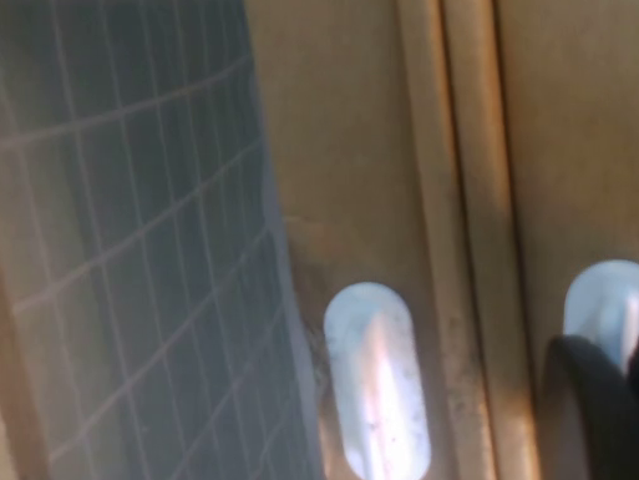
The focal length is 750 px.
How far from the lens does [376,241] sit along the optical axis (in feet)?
0.391

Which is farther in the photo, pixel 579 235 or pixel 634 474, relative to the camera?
pixel 579 235

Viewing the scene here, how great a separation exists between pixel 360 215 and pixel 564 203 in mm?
31

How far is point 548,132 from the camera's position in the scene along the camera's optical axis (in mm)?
109

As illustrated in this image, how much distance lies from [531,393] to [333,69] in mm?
60

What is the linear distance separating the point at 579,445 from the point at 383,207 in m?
0.048

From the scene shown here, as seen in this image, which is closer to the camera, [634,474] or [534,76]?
[634,474]

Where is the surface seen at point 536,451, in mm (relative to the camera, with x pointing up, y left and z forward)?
(-34, -35, 122)

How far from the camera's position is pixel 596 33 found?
0.340 ft

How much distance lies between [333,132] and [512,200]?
2.9 cm

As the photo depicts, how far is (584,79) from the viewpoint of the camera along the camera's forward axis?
0.346ft

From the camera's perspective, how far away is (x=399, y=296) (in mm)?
120

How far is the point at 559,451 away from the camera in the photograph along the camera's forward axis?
7.7 centimetres

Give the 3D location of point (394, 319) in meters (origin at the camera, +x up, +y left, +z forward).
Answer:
(-0.013, -0.012, 0.119)

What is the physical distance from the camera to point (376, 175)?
0.117 m

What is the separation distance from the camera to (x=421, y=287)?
0.392ft

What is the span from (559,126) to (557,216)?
13 mm

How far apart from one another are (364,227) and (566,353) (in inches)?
1.40

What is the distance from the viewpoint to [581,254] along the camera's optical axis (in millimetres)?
113

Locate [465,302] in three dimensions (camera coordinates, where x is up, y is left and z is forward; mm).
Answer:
(-10, -23, 118)
